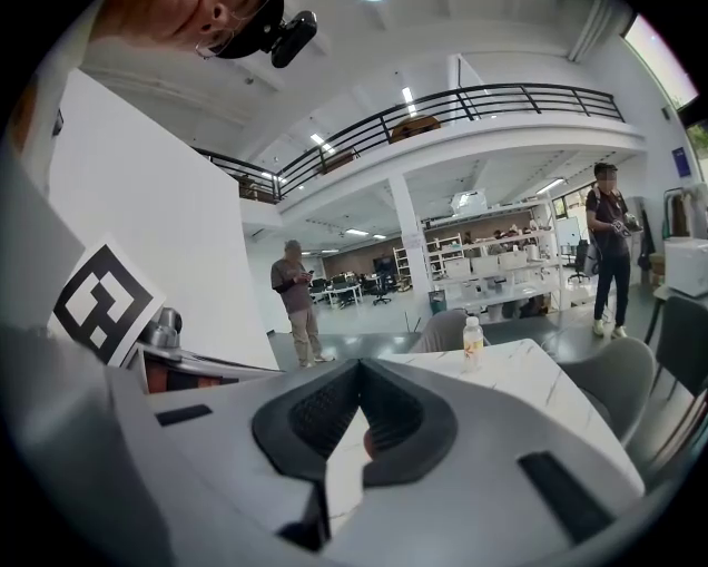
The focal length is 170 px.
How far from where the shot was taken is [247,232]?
11.932 ft

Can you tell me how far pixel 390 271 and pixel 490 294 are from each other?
3.789 metres

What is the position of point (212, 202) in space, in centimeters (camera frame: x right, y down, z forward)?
(-92.5, -51.9, 83.8)

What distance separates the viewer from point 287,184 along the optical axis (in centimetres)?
320.3

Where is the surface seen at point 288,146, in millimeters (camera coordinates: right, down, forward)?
(-2137, -4407, 4325)

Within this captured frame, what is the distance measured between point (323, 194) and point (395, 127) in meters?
1.663

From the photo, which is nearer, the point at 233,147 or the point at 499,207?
the point at 499,207

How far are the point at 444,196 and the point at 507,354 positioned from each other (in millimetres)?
4261

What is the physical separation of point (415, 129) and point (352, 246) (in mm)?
4080

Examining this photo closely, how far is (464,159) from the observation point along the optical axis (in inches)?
66.34

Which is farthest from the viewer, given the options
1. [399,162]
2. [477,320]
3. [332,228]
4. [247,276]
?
[332,228]

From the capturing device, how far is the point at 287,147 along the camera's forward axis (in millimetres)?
4355

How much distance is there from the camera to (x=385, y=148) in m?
1.941

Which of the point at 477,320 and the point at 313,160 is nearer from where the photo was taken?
the point at 477,320

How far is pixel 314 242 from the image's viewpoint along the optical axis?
520.4 cm

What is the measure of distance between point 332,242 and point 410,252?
3633mm

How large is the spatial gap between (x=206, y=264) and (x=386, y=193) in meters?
3.206

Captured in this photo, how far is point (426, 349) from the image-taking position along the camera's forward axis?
947 millimetres

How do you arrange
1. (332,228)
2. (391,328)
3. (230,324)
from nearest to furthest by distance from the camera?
(230,324)
(391,328)
(332,228)

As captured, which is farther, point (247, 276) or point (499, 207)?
point (499, 207)

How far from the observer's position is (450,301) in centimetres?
231.7

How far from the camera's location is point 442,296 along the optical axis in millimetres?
1991

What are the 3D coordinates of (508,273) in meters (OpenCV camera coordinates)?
(1.988, -0.116, 1.705)
